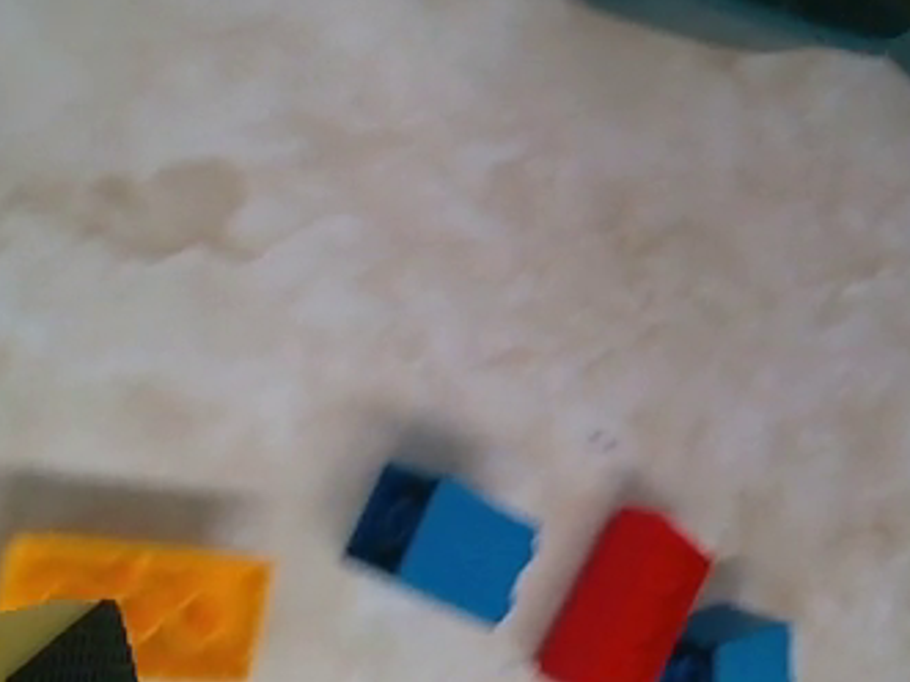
In a pixel editor, which arrow, right or left, would you hold to drag a marker placed on the small blue brick seen at (427, 532) over to the orange brick seen at (188, 600)? Answer: left
If the small blue brick seen at (427, 532) stays put and the orange brick seen at (188, 600) is nudged sideways toward it, is the orange brick seen at (188, 600) nudged right or left? Answer: right
